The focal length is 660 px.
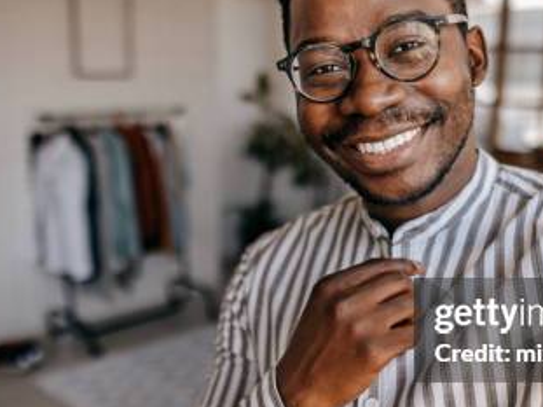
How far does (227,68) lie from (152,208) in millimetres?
1789

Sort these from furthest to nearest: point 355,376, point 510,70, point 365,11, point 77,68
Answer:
point 510,70, point 77,68, point 365,11, point 355,376

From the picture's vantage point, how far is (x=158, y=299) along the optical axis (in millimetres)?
4653

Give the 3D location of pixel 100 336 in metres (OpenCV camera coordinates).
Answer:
(-1.03, 0.81, 4.09)

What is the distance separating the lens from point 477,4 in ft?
17.5

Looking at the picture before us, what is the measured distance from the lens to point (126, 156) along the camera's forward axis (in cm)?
390

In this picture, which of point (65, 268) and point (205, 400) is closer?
point (205, 400)

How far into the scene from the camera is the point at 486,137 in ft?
17.6

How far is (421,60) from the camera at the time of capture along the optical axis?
80 centimetres

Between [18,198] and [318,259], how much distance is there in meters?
3.27

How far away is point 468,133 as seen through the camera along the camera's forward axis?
0.88 meters

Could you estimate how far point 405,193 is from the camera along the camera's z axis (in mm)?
870

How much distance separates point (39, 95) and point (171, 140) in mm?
805

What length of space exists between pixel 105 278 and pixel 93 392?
1098 millimetres

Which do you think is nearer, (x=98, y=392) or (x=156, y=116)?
(x=98, y=392)

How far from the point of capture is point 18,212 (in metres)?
3.94

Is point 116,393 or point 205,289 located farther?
point 205,289

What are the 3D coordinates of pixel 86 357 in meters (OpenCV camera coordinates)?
(-1.05, 0.88, 3.86)

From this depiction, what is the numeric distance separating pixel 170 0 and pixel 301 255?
145 inches

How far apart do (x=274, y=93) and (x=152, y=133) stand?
5.92 ft

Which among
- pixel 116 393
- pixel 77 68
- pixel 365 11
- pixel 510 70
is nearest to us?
pixel 365 11

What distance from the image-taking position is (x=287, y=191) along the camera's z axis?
5932mm

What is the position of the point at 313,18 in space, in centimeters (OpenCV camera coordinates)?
(5, -23, 82)
